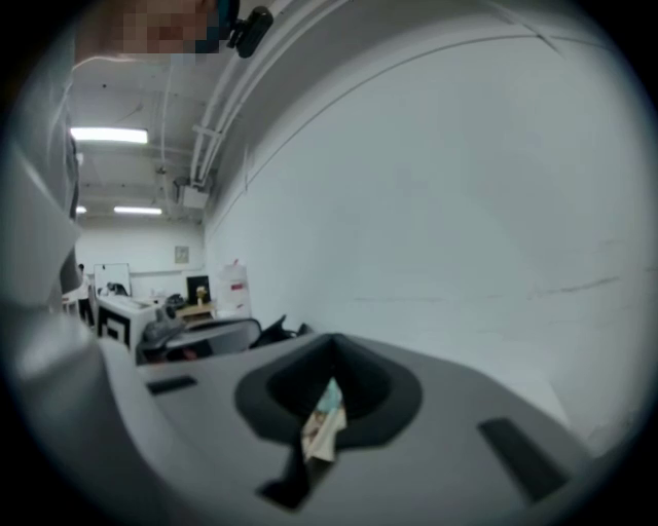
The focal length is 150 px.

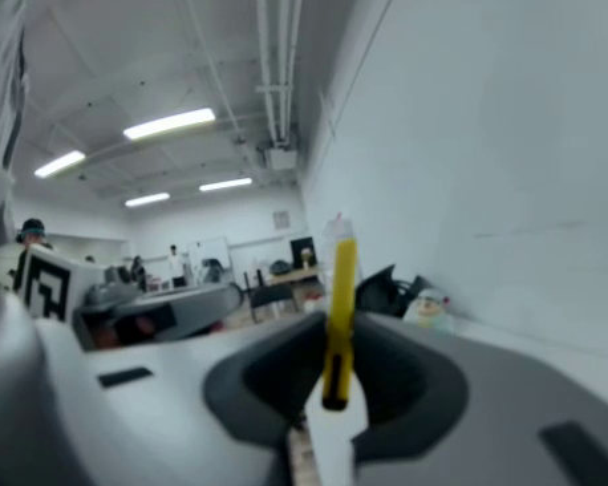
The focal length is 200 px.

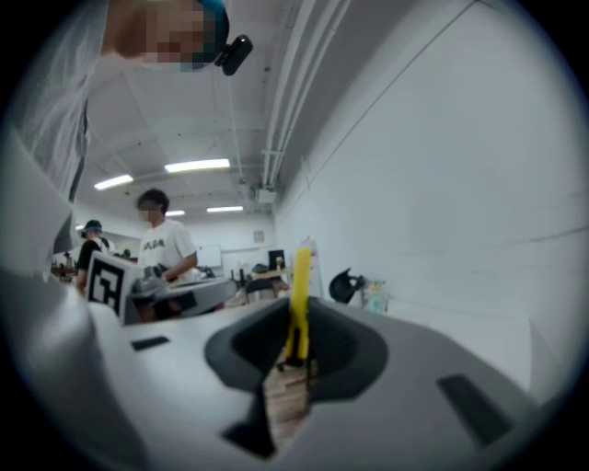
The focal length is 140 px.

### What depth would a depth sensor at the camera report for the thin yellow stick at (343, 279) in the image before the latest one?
11.8 centimetres or so.

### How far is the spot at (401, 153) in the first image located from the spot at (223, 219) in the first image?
Approximately 263.1 centimetres.

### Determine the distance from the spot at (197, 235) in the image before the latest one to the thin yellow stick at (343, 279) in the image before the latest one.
~636.3 centimetres

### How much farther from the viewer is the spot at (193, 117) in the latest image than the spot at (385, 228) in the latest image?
The spot at (193, 117) in the latest image sits 86.2 centimetres further back.

